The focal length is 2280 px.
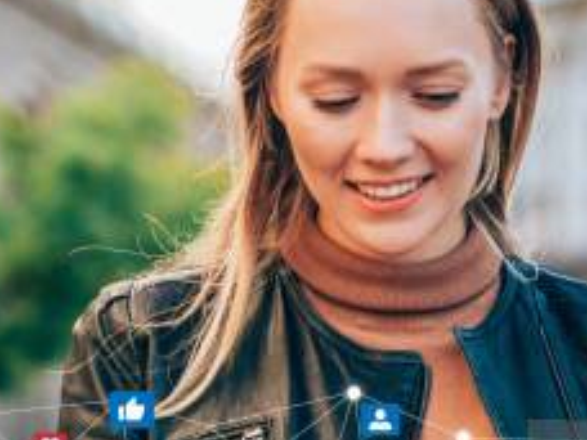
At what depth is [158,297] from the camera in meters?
2.33

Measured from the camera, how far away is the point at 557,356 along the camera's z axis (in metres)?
2.28

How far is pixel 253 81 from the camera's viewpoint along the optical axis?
7.55ft

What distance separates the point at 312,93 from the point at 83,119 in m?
22.3

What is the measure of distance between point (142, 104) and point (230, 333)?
22.5 m

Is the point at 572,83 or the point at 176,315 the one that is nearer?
the point at 176,315

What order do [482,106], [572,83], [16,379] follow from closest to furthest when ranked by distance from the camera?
[482,106] < [16,379] < [572,83]

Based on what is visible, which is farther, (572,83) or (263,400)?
(572,83)

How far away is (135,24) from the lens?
4116cm

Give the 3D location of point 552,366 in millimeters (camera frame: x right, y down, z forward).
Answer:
(260, 147, 2278)

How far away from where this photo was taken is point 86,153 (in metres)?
23.7

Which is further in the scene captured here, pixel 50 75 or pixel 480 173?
pixel 50 75

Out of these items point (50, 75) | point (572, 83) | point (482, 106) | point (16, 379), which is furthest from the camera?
point (572, 83)

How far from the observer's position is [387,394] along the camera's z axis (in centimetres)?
221

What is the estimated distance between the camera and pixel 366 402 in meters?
2.21

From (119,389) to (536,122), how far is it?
1.69ft

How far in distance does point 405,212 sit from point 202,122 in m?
0.95

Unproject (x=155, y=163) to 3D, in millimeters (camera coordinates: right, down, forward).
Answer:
(-1476, -605, 24554)

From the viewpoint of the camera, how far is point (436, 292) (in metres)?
2.26

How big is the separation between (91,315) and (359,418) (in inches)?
12.1

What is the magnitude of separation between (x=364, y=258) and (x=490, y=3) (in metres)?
0.28

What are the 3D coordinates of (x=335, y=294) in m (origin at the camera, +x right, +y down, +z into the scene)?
(0.04, 0.07, 2.27)

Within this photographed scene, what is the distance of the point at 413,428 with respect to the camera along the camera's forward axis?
2.21 metres
